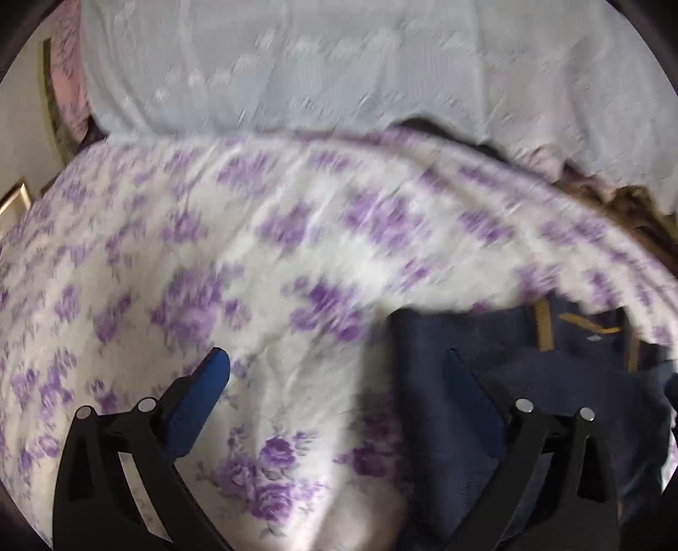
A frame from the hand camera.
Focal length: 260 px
pixel (x=278, y=84) → pixel (x=379, y=237) length (inches) = 13
est. distance pixel (x=154, y=239) to the purple-flowered bedspread seen at (x=296, y=233) (inches) = 5
depth order pixel (x=154, y=239) vs pixel (x=410, y=302) - farther = pixel (x=154, y=239)
nearer the camera, pixel (x=315, y=125) or the purple-flowered bedspread seen at (x=296, y=233) = purple-flowered bedspread seen at (x=296, y=233)
pixel (x=278, y=84) depth (inches) = 13
depth at pixel (x=357, y=164) (inches) = 10
